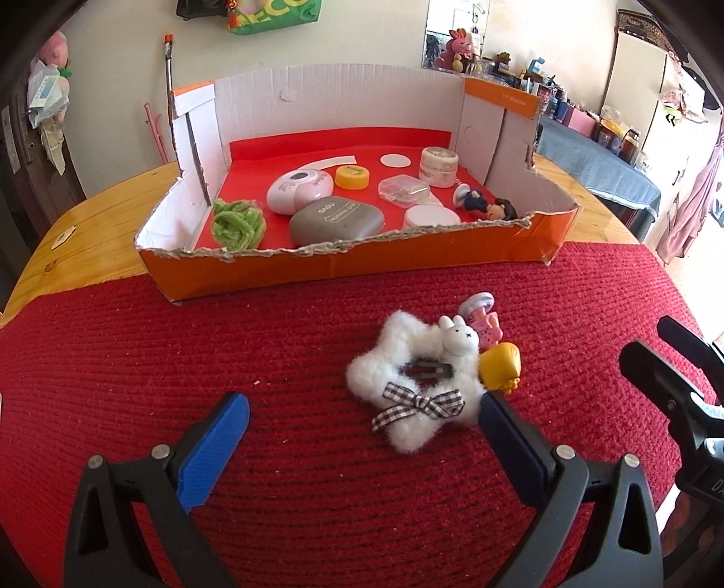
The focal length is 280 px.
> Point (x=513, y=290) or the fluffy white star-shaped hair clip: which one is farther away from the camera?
point (x=513, y=290)
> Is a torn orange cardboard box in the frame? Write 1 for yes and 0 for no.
1
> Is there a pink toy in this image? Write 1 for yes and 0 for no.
1
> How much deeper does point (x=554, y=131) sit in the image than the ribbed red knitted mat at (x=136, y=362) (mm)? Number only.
412
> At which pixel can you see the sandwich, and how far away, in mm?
No sandwich in view
